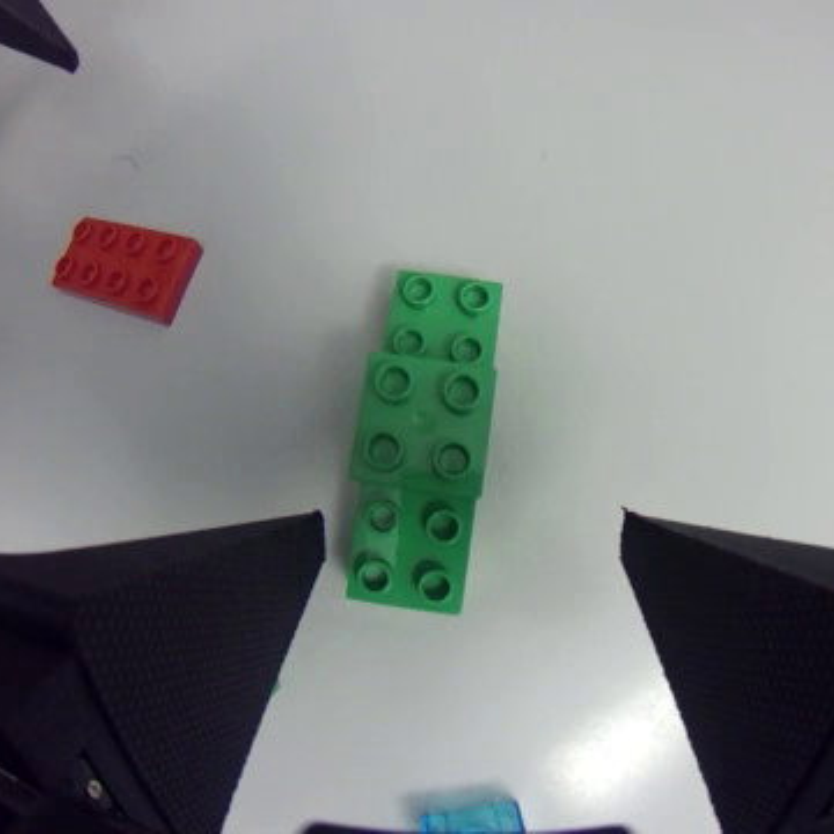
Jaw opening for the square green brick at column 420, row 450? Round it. 3 cm
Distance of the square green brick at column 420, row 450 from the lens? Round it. 12 cm, roughly.
